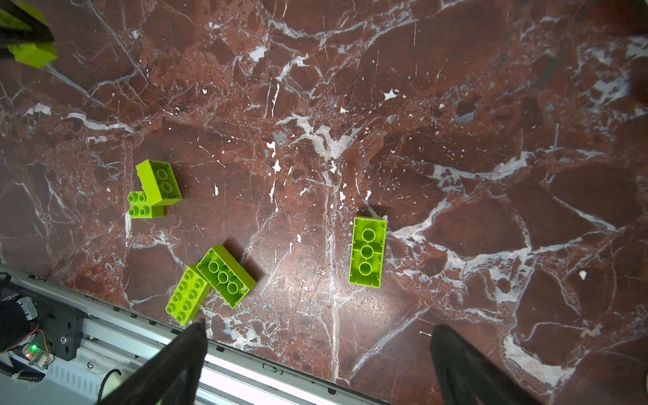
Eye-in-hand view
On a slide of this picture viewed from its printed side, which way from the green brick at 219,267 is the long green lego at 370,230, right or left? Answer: Right
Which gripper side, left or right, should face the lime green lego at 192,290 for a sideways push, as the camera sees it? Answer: Left
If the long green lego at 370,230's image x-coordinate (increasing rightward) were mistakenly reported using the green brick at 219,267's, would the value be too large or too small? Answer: Too small
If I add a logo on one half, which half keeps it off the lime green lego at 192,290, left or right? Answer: Right
